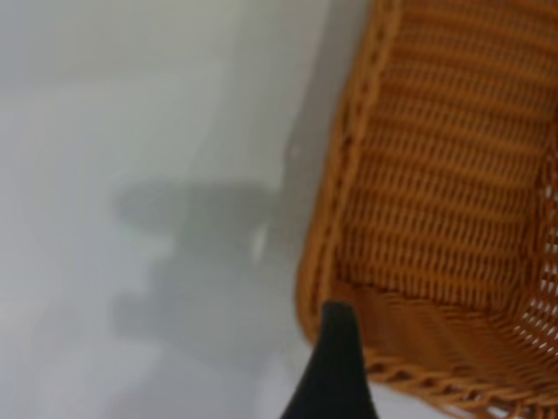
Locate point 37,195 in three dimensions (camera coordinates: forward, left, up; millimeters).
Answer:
(325, 149, 12)

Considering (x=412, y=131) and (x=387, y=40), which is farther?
(x=412, y=131)

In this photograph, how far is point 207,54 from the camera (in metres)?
0.34

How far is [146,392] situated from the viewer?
329 millimetres

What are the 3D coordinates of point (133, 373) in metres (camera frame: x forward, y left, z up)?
(0.328, 0.092, -0.096)

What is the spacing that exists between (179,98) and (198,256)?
3.96 inches

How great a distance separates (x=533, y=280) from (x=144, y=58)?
0.28 meters

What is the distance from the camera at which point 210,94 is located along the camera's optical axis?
0.34 m

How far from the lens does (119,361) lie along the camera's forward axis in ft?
1.07

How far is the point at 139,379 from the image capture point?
32.9cm

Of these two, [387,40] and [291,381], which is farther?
[291,381]

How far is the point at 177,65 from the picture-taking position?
0.34 meters

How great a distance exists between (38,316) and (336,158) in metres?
0.20

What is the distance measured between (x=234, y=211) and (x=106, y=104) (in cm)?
10.2

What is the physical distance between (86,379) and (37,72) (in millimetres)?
188

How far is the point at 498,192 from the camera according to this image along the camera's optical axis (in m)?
0.35

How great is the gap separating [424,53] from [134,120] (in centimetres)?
18.8

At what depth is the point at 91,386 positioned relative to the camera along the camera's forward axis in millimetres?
325

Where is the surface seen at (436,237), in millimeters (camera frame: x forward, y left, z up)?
(341, -96, -14)

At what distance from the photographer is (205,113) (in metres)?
0.34

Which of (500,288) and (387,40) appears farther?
(500,288)
